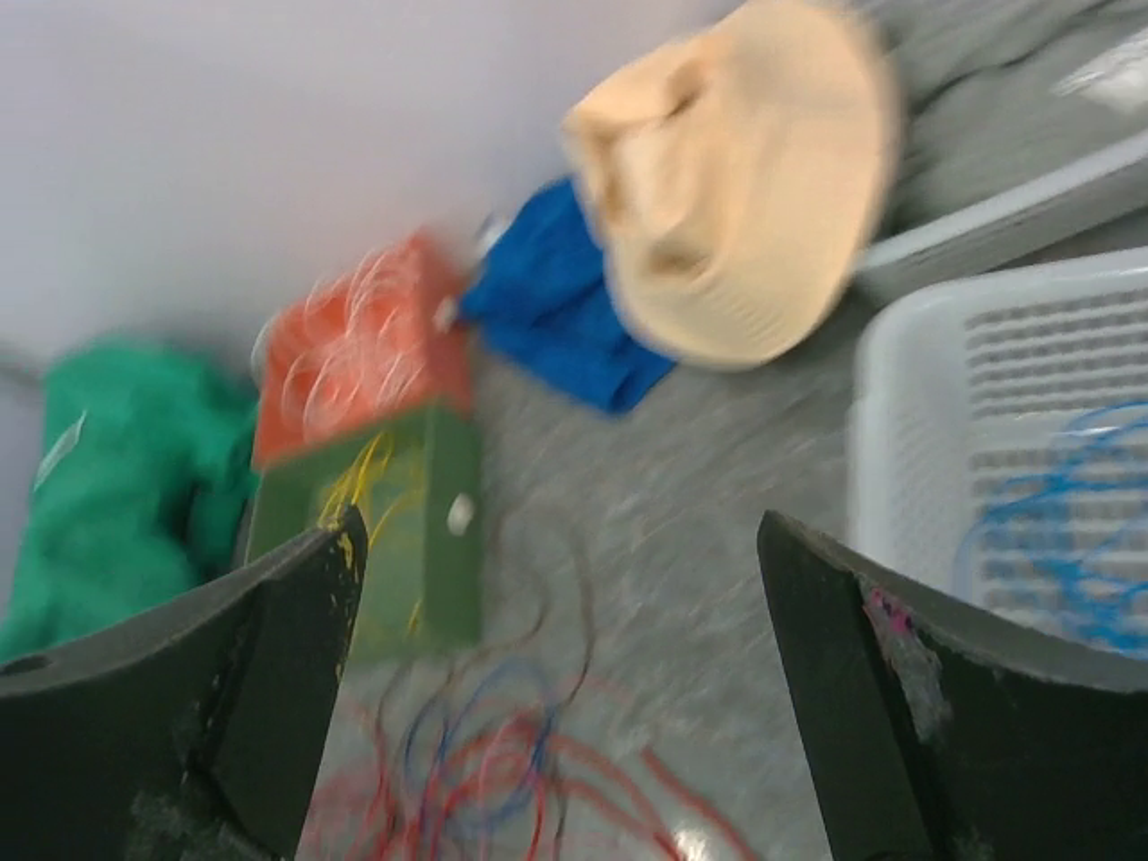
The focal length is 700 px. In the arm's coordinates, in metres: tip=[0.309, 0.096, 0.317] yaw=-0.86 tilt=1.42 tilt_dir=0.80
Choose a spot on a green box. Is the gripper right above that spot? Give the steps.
Green box: pixel (400, 610)
Where the gripper would land: (840, 716)
Offset right in the picture ≈ -0.314 m
Offset up in the picture ≈ 0.101 m
Picture right, in the arm's axes = (cos(yaw), sin(yaw)) = (cos(-0.86), sin(-0.86)) = (0.652, -0.758)
Picture up, in the arm's axes = (-sin(yaw), cos(yaw)) = (0.758, 0.652)
Move = offset right × picture right + offset up × picture up = -0.314 × (0.652, -0.758) + 0.101 × (0.758, 0.652) = (-0.128, 0.304) m
Goal = tip + move = (0.309, 0.096) + (-0.128, 0.304) = (0.181, 0.400) m
Distance to move = √((-0.128)² + 0.304²) = 0.330 m
Lined up (within 0.02 m)? 0.330 ≥ 0.02, so no
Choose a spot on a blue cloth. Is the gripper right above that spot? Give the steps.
Blue cloth: pixel (540, 305)
Where the gripper would land: (840, 716)
Offset right in the picture ≈ -0.168 m
Offset up in the picture ≈ 0.326 m
Picture right, in the arm's axes = (cos(yaw), sin(yaw)) = (cos(-0.86), sin(-0.86)) = (0.652, -0.758)
Picture up, in the arm's axes = (-sin(yaw), cos(yaw)) = (0.758, 0.652)
Move = offset right × picture right + offset up × picture up = -0.168 × (0.652, -0.758) + 0.326 × (0.758, 0.652) = (0.138, 0.340) m
Goal = tip + move = (0.309, 0.096) + (0.138, 0.340) = (0.447, 0.436) m
Distance to move = √(0.138² + 0.340²) = 0.367 m
Lined up (within 0.02 m)? 0.367 ≥ 0.02, so no
